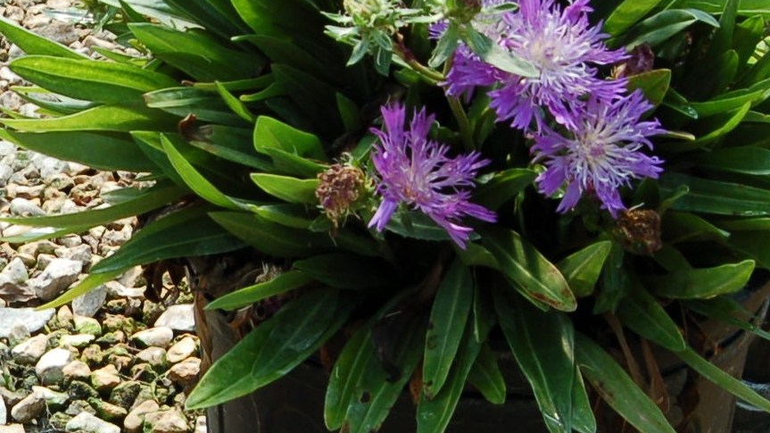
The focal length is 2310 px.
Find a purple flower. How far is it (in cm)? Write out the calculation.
Location: (543, 51)
Edge pixels: (453, 93), (599, 23)
Size in pixels = √((599 − 453)² + (93 − 23)²) = 162 px
True size ≈ 6.2 cm
Distance from the camera = focal length × true size ÷ size in pixels = 2310 × 6.2 ÷ 162 = 88.4 cm
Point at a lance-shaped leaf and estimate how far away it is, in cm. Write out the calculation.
Location: (274, 347)
Edge pixels: (189, 407), (349, 297)
Size in pixels = √((349 − 189)² + (407 − 297)²) = 194 px
True size ≈ 8.1 cm
Distance from the camera = focal length × true size ÷ size in pixels = 2310 × 8.1 ÷ 194 = 96.4 cm
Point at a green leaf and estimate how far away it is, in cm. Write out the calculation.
Location: (158, 247)
Edge pixels: (52, 301), (215, 225)
Size in pixels = √((215 − 52)² + (301 − 225)²) = 180 px
True size ≈ 7.8 cm
Distance from the camera = focal length × true size ÷ size in pixels = 2310 × 7.8 ÷ 180 = 100.1 cm
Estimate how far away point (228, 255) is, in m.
1.017
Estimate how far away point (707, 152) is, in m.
1.001
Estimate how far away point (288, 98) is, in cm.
101.8
